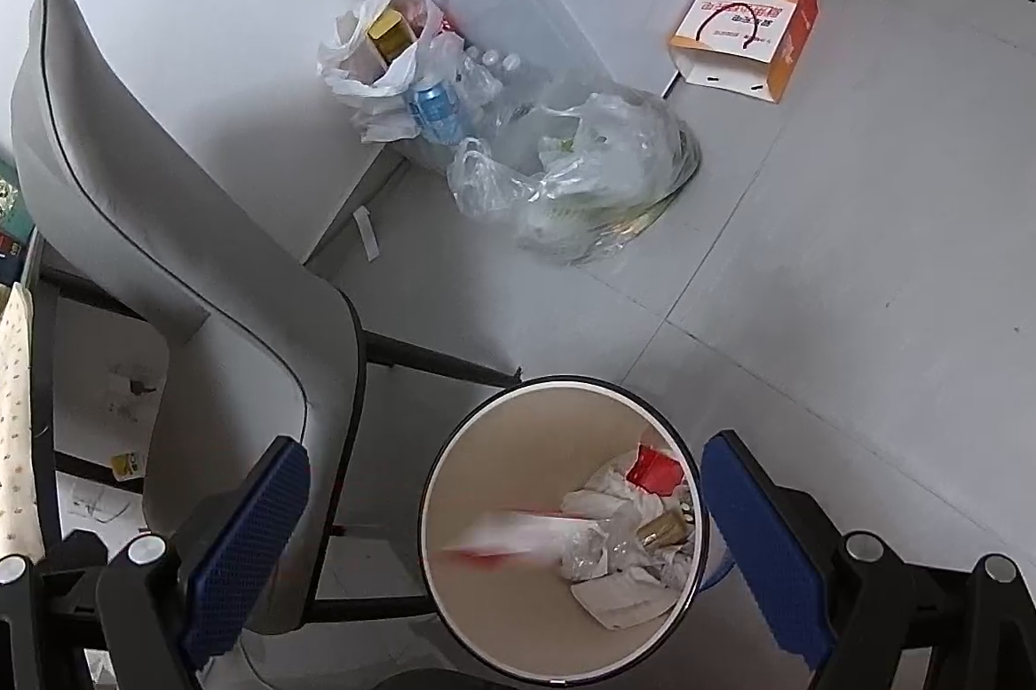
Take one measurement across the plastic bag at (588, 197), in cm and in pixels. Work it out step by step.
Physical size ≈ 27.1 cm
Endpoints: (541, 104), (615, 248)
Apparent size = √((615 − 541)² + (248 − 104)²) = 162 px
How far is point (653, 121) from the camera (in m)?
0.692
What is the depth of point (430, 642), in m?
0.817
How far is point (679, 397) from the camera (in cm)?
76.7
